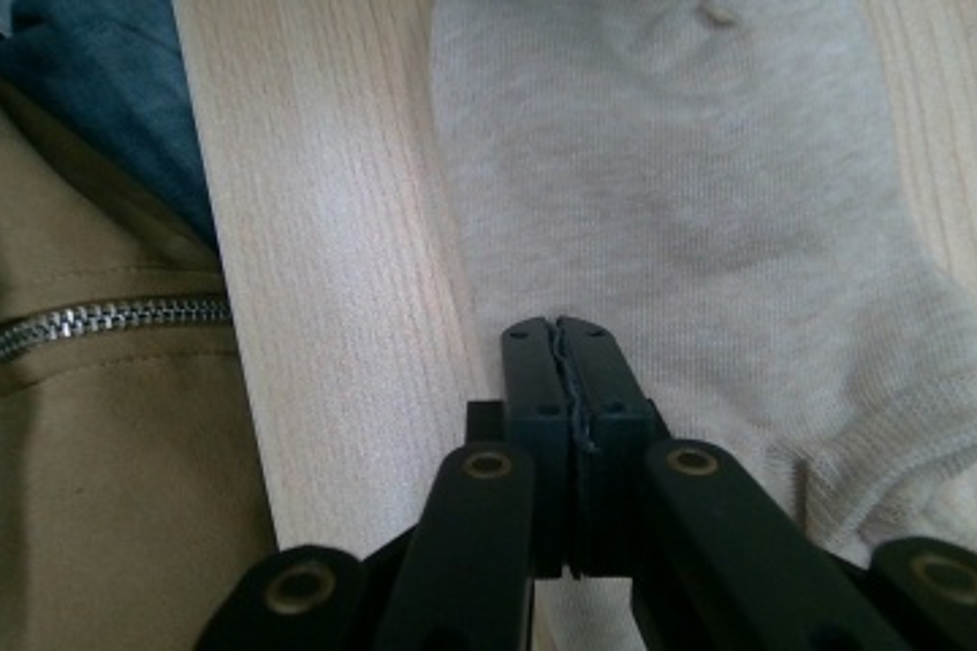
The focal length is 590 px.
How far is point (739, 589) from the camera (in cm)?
4.5
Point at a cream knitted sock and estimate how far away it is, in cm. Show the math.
Location: (668, 136)
Edge pixels: (487, 340), (897, 181)
Span in pixels = √((897 - 487)² + (340 - 181)²) = 440 px
Actual span ≈ 8.4 cm
Depth = focal length × actual span / span in pixels = 590 × 8.4 / 440 = 11.3 cm
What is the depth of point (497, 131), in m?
0.118
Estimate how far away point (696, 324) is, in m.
0.113
